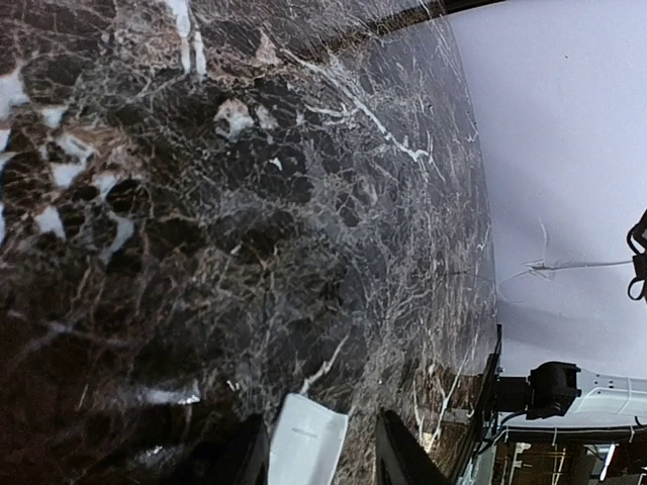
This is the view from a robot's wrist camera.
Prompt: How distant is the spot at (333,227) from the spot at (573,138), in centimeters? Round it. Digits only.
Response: 67

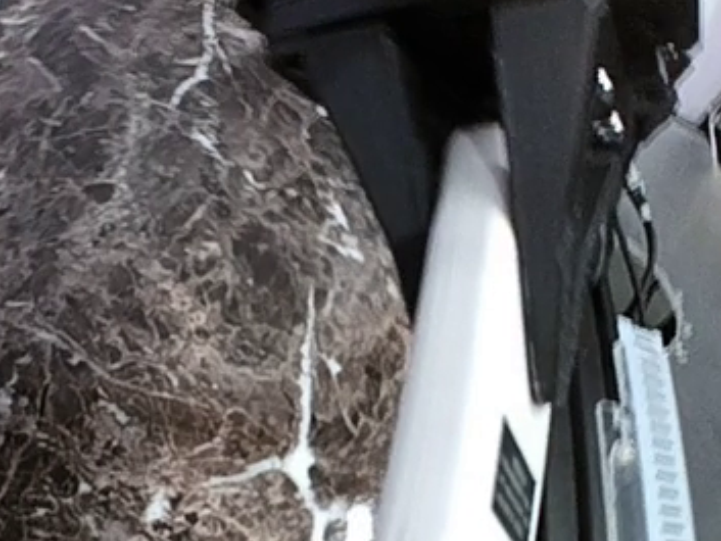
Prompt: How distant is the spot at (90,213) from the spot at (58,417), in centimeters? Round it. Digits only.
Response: 12

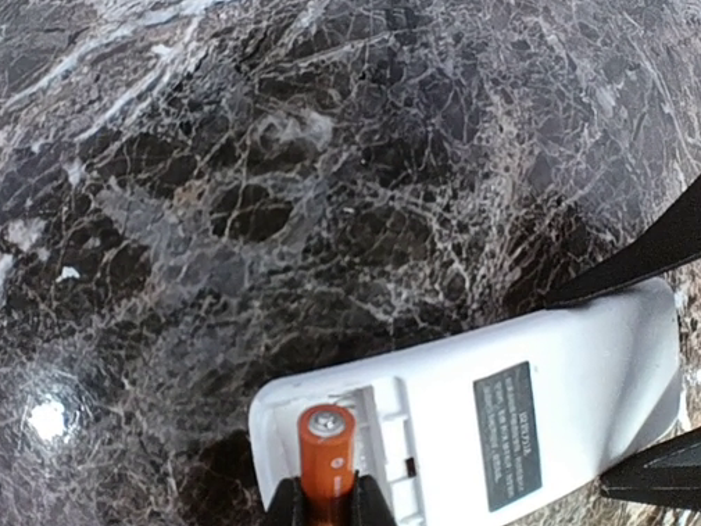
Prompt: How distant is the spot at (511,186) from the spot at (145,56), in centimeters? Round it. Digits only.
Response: 11

